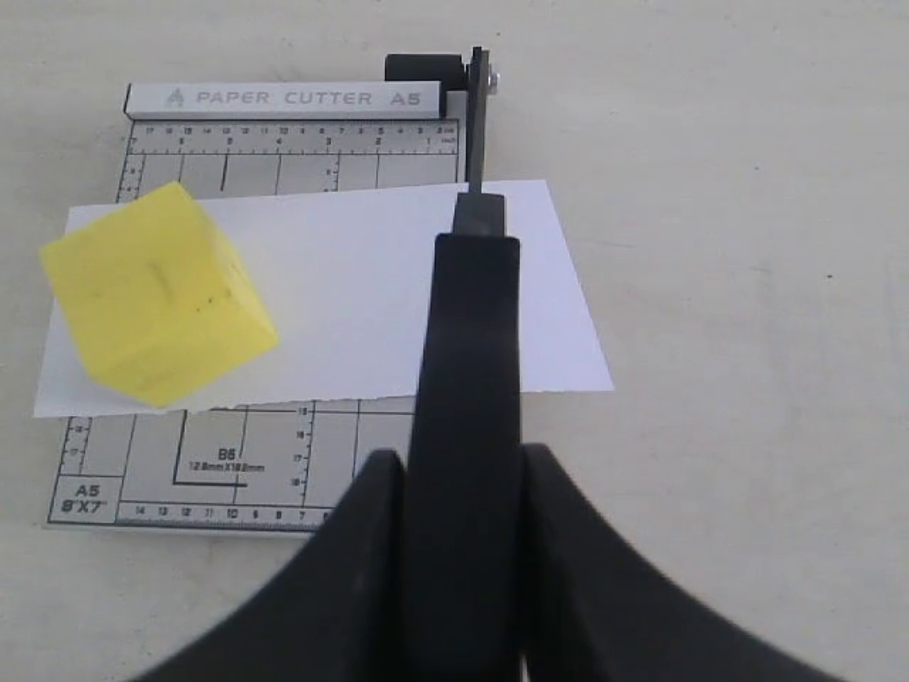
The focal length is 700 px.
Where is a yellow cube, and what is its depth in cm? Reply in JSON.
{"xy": [165, 313], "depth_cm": 26.6}
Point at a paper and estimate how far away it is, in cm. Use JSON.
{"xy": [338, 262], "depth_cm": 33.4}
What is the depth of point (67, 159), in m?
0.412
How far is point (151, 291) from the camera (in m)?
0.269
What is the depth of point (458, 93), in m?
0.358
